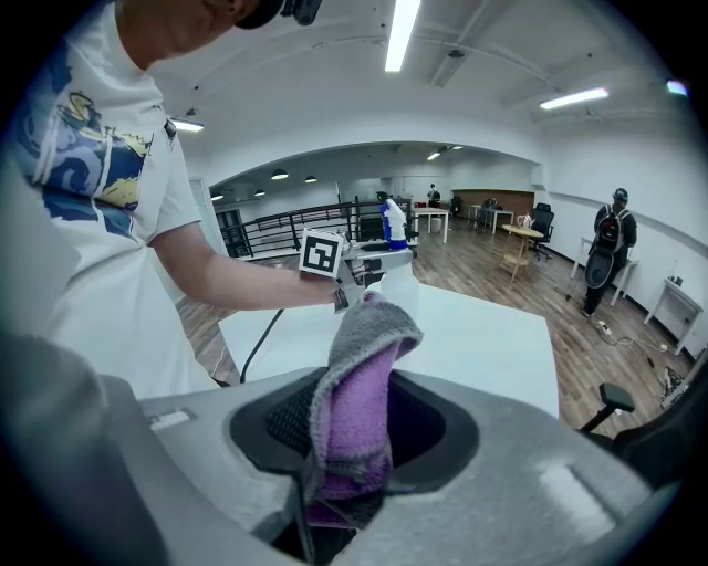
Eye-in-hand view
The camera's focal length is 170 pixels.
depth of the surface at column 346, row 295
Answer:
31.3 centimeters
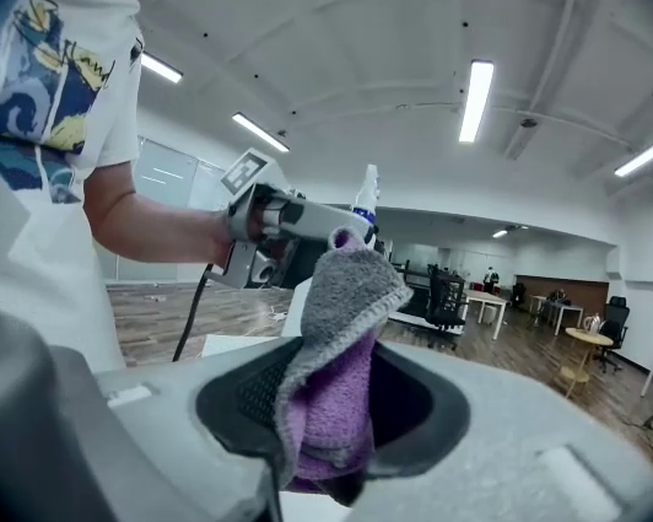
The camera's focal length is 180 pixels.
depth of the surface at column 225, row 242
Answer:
19.9 centimeters
